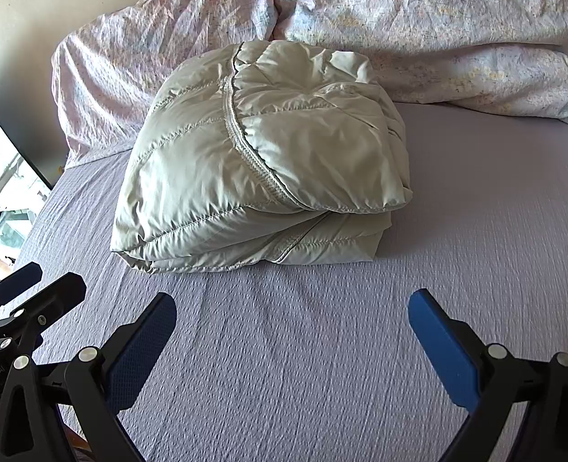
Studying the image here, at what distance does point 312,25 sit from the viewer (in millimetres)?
324

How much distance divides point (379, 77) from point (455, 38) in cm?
13.4

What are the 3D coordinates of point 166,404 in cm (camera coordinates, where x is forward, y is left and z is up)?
(20.9, 11.0, -16.3)

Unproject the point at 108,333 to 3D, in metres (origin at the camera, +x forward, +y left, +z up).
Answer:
(0.265, 0.205, -0.123)

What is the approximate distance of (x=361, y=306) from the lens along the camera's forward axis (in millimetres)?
227

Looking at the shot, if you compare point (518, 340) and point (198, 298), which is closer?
point (518, 340)

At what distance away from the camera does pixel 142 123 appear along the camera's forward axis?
0.455 metres

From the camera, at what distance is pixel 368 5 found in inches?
11.32

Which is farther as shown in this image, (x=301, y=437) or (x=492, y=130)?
(x=492, y=130)

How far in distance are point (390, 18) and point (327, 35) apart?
9.6 cm

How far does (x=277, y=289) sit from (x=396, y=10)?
15.35 inches

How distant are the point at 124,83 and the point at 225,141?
1.225ft

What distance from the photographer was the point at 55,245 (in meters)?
0.384

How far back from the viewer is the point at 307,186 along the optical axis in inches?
7.40

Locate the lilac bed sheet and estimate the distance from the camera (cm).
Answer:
(498,236), 22.2 cm

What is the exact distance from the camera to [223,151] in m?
0.207

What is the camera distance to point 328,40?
1.078 feet

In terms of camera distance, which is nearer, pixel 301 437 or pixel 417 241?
pixel 301 437
